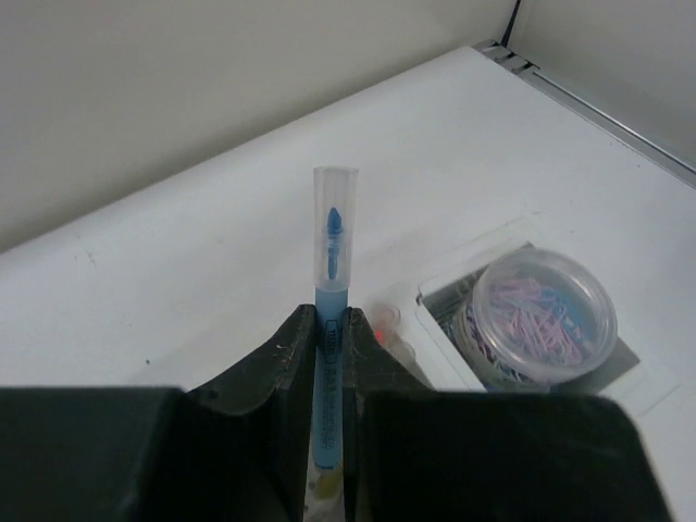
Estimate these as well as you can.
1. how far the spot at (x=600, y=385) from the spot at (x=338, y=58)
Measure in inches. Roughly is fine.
About 15 inches.
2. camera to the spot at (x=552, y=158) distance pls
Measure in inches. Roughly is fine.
About 18 inches.
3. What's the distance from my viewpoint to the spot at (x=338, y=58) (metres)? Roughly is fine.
About 0.44 metres.
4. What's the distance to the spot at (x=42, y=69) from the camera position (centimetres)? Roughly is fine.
About 27 centimetres.
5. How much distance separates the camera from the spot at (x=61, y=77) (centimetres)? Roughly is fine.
About 28 centimetres.
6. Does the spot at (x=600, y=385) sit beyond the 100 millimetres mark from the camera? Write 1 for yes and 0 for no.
1
